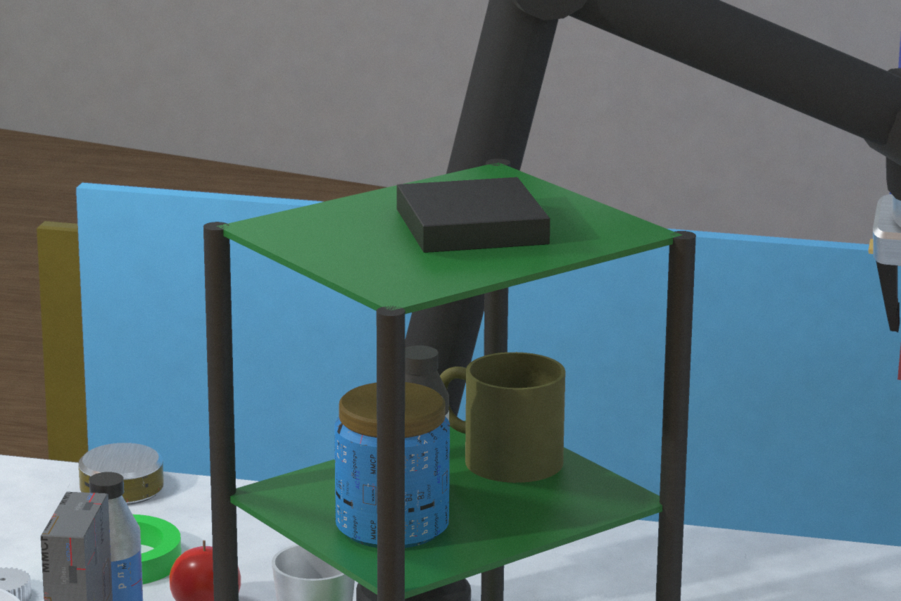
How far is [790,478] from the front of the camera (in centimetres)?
290.8

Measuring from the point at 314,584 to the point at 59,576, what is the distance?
0.219m

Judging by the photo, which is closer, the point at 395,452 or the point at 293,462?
the point at 395,452

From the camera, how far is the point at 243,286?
9.765ft

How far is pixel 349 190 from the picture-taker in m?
5.820

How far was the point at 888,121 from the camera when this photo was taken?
2231 mm

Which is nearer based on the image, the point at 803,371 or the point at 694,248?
the point at 694,248

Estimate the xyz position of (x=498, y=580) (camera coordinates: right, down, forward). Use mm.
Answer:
(42, 248, 2289)

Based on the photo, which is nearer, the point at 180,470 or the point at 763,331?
the point at 763,331

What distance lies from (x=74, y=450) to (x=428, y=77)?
1703mm

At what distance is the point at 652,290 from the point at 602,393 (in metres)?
0.139

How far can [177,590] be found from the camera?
2359 millimetres

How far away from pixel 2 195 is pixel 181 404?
2.830 metres

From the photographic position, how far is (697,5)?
2.196m

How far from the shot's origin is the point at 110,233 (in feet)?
9.812

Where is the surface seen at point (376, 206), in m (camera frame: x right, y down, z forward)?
(-0.058, -0.074, 2.052)

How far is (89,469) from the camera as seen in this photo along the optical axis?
8.532 ft
